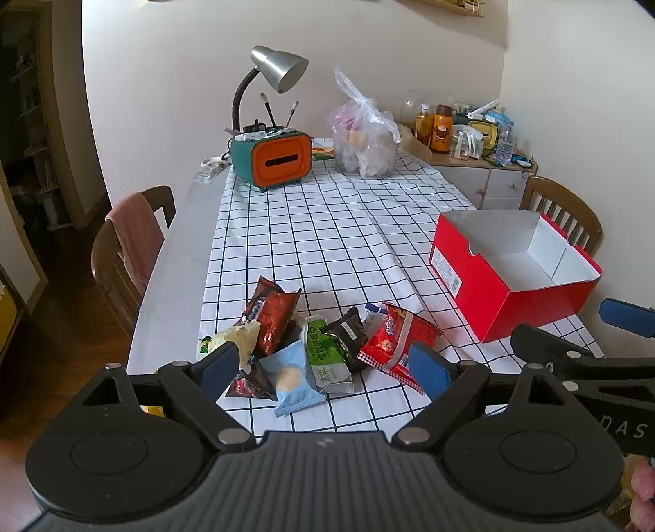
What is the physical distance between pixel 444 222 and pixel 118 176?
1.26 metres

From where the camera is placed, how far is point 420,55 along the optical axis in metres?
1.01

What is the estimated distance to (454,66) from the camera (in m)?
1.06

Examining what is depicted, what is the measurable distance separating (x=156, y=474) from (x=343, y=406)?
1.084 ft

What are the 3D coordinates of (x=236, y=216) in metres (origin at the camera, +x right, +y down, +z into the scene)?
(-0.206, -0.131, 0.693)

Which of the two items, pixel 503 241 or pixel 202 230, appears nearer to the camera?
pixel 503 241

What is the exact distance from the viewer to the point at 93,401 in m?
0.06

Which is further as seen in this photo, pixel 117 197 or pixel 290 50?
pixel 117 197

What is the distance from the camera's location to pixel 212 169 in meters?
0.94

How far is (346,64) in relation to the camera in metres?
1.01

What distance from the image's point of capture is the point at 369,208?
74.0 cm

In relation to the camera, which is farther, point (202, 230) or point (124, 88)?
point (124, 88)

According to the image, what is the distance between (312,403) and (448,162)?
1.00m

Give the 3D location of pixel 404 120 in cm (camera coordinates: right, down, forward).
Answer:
(33.2, -62.8, 113.3)

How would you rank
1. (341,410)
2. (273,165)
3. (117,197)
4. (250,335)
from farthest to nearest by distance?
(117,197)
(273,165)
(250,335)
(341,410)

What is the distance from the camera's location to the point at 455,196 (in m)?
0.82

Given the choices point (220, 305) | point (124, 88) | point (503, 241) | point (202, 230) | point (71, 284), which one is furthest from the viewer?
point (71, 284)

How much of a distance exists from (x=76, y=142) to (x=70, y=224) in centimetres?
81.7

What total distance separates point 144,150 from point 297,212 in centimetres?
80.8

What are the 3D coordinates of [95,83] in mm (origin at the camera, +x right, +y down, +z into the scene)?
(-906, -748, 775)

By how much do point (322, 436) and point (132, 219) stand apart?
2.775 feet

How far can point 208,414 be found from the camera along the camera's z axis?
0.07 metres

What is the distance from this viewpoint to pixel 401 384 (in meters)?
0.37
